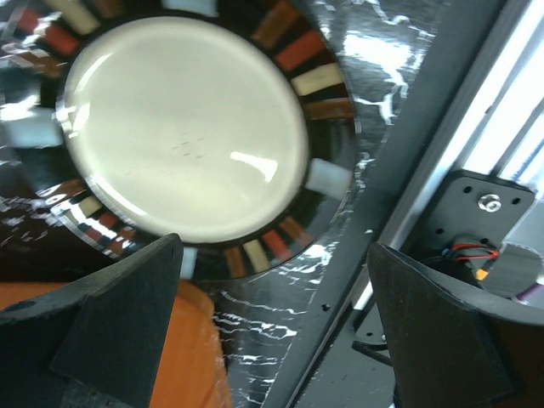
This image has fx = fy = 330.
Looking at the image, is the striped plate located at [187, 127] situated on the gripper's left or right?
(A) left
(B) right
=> (A)
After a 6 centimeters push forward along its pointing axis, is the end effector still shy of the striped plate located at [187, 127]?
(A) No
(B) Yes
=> (B)
